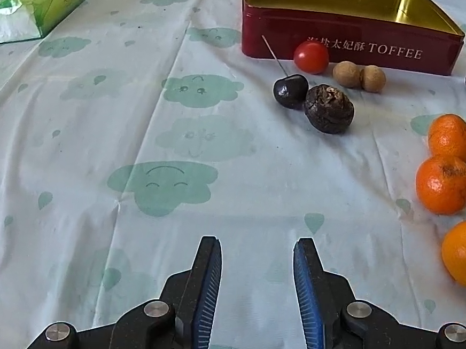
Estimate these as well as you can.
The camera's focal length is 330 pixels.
Would the small round tan-brown fruit at (347,73) appear on the right or left if this photo were shown mirrored?
Options: left | right
left
Is the small round tan-brown fruit at (347,73)'s pixel x-coordinate less than half the image width?
Options: no | yes
no
